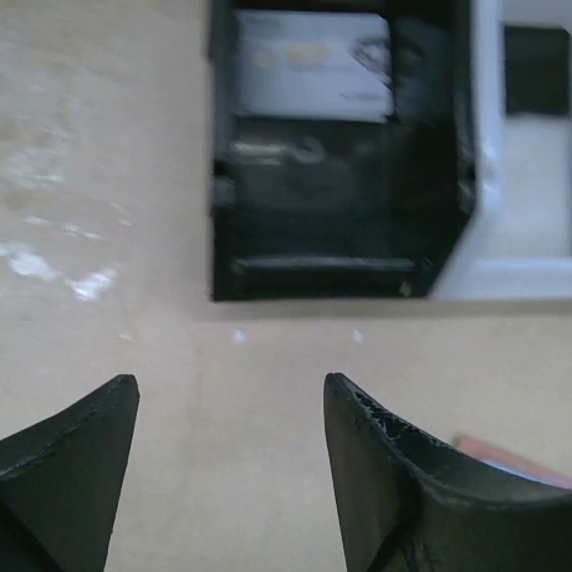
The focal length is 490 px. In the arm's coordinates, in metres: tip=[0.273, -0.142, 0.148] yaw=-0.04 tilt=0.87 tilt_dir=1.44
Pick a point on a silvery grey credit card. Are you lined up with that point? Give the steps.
Silvery grey credit card: pixel (309, 65)
Where the gripper would land, going straight down: (215, 353)
Error right in the image ~ 0.052 m
Error up in the image ~ 0.165 m
Image right, in the arm's axes = (cos(yaw), sin(yaw)) = (cos(-0.04), sin(-0.04)) = (0.999, -0.040)
Image up, in the arm's axes = (-sin(yaw), cos(yaw)) = (0.040, 0.999)
Move = error right * image right + error up * image up = 0.052 * (0.999, -0.040) + 0.165 * (0.040, 0.999) = (0.059, 0.163) m
Target = tip + move = (0.273, -0.142) + (0.059, 0.163) = (0.332, 0.021) m
Distance to move = sqrt(0.059**2 + 0.163**2) = 0.173 m
Lined up (within 0.02 m)? 0.173 >= 0.02, so no
